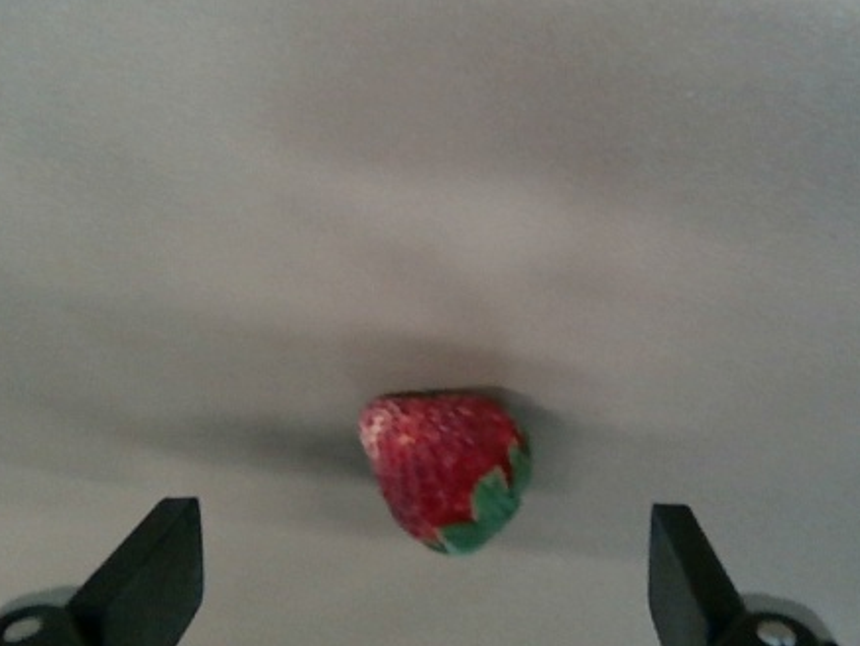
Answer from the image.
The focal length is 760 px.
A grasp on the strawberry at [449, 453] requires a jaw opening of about 3.0 cm.
